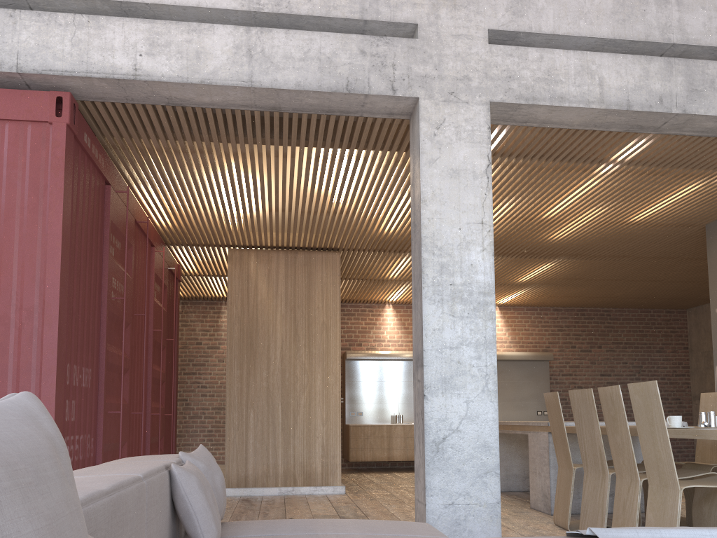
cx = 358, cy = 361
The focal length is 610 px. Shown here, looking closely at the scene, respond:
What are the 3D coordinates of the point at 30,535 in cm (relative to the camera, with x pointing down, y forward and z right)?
(16, 55, -29)

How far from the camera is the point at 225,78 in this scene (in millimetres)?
4236

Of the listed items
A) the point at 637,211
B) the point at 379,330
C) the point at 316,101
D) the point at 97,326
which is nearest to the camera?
the point at 316,101

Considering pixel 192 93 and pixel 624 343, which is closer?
pixel 192 93

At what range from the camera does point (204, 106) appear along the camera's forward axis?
4513mm

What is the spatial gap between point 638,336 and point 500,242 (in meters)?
6.42

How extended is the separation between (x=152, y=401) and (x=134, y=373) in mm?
856

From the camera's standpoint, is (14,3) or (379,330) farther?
(379,330)

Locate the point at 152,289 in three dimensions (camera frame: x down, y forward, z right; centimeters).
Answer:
(-82, 703, -236)

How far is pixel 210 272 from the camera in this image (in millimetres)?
9730

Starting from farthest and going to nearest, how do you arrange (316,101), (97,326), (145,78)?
(97,326) → (316,101) → (145,78)

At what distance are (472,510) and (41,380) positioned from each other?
117 inches

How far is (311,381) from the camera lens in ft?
26.3

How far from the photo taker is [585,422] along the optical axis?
4.93 meters

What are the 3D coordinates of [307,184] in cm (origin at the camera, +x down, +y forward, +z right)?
(-174, 604, -50)

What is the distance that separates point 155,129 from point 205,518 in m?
3.88

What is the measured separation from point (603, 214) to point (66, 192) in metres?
5.54

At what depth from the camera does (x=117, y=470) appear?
203cm

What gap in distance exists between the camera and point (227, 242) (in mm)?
8004

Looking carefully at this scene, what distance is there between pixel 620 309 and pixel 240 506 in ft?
31.5

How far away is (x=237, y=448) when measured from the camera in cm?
782

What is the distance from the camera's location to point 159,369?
7.48m

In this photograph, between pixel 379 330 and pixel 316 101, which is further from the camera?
pixel 379 330
